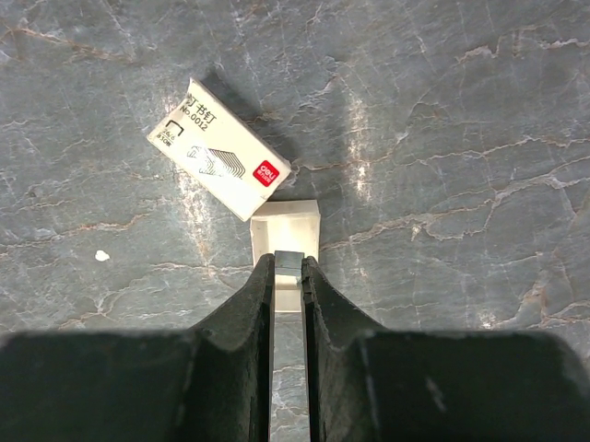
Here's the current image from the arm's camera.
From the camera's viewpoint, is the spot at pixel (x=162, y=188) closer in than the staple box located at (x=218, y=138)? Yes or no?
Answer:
no
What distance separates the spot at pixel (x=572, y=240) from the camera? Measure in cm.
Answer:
approx. 17.1 cm
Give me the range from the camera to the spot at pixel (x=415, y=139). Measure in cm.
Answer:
approx. 15.7 cm
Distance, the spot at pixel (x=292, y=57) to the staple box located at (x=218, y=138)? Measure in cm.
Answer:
approx. 4.5 cm
